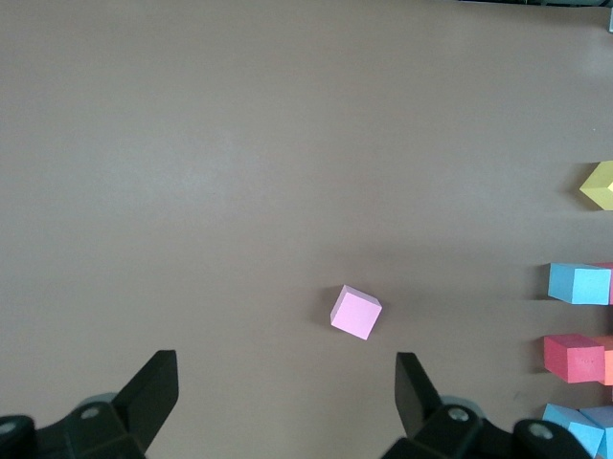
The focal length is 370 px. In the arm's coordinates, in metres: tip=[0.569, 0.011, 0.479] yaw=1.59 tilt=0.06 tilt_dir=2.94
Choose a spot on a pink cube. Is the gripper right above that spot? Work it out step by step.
Pink cube: pixel (354, 315)
Spot straight below the gripper: (300, 260)
Gap right in the picture ≈ 0.085 m
Gap up in the picture ≈ -0.085 m
Picture right, in the arm's axes = (cos(yaw), sin(yaw)) = (cos(1.59), sin(1.59)) = (-0.019, 1.000)
Picture up, in the arm's axes = (-sin(yaw), cos(yaw)) = (-1.000, -0.019)
Move = gap right * picture right + gap up * picture up = 0.085 * (-0.019, 1.000) + (-0.085) * (-1.000, -0.019) = (0.083, 0.087) m
Target = tip + move = (0.569, 0.011) + (0.083, 0.087) = (0.652, 0.098) m
Distance to move = sqrt(0.083^2 + 0.087^2) = 0.120 m
Lined up (within 0.02 m)? 0.120 >= 0.02, so no
